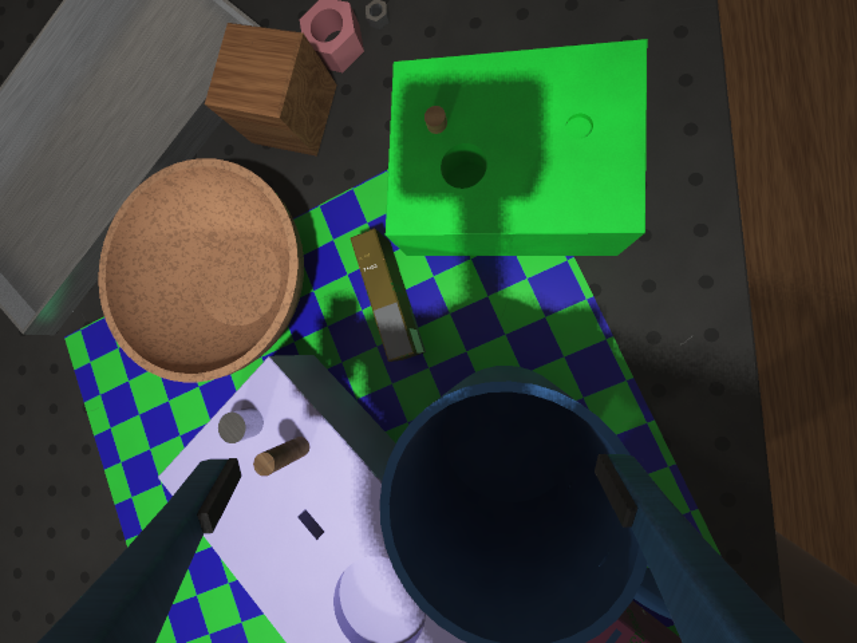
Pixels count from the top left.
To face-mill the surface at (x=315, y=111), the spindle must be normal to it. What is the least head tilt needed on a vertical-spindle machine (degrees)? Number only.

90

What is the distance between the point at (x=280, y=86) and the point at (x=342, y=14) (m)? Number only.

0.071

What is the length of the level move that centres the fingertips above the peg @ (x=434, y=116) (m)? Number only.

0.133

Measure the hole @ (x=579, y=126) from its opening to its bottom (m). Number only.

0.003

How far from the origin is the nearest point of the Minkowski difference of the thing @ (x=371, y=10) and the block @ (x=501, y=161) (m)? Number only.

0.060

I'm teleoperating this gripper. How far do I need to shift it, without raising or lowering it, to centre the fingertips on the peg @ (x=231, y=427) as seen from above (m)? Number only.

0.104

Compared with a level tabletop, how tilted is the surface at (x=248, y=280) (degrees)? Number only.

0

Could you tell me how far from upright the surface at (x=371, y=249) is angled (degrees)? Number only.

89

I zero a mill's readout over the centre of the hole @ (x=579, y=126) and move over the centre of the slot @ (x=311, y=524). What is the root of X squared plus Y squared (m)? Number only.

0.219

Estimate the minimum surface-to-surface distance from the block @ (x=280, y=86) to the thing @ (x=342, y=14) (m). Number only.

0.009

